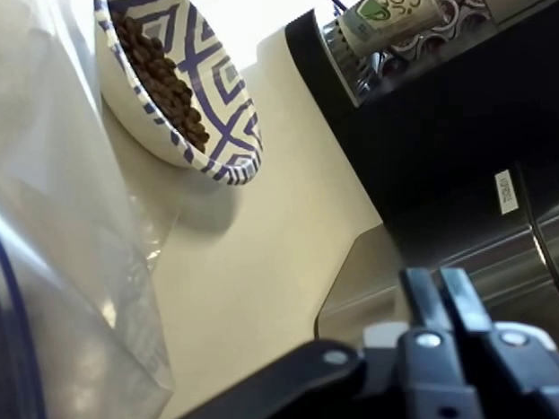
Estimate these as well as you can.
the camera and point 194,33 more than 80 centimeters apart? No
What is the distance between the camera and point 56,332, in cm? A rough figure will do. About 15 centimeters.
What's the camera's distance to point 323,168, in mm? The depth is 656 millimeters.
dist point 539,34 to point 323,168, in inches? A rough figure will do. Looks like 10 inches.
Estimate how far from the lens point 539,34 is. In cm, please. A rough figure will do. Approximately 66 centimeters.
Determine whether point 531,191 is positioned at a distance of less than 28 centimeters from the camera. No
